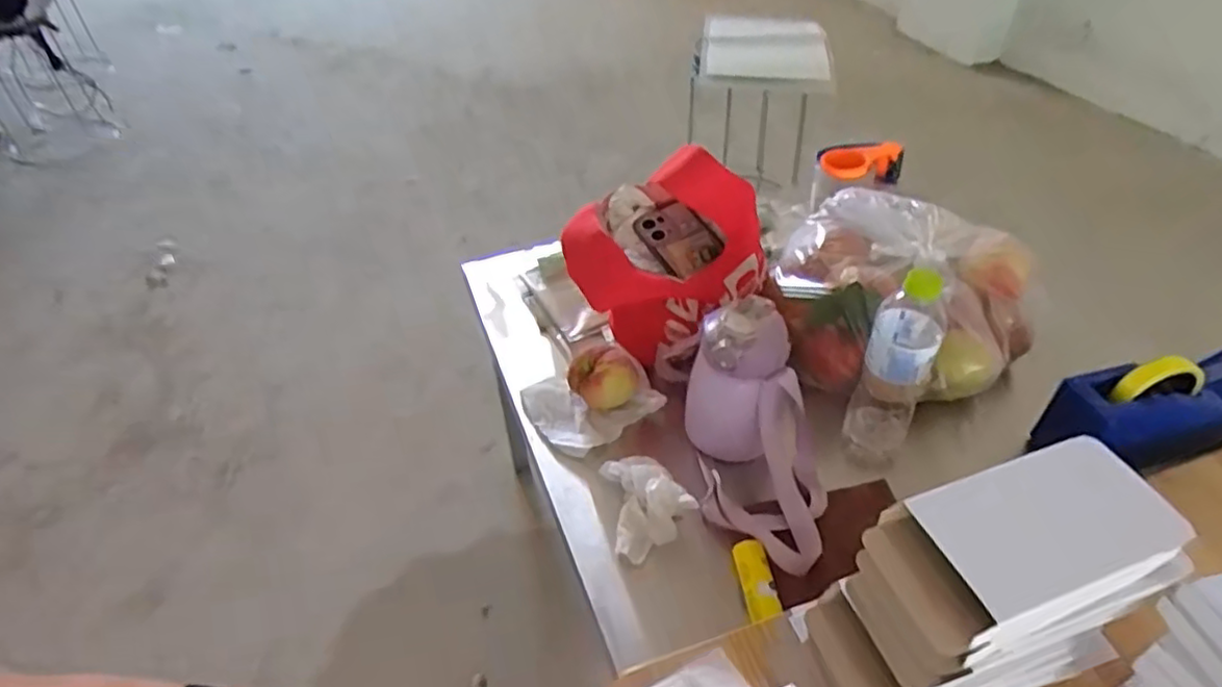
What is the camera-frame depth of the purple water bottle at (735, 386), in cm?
74.9
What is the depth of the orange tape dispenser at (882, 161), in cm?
120.6
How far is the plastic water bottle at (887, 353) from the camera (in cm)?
72.4
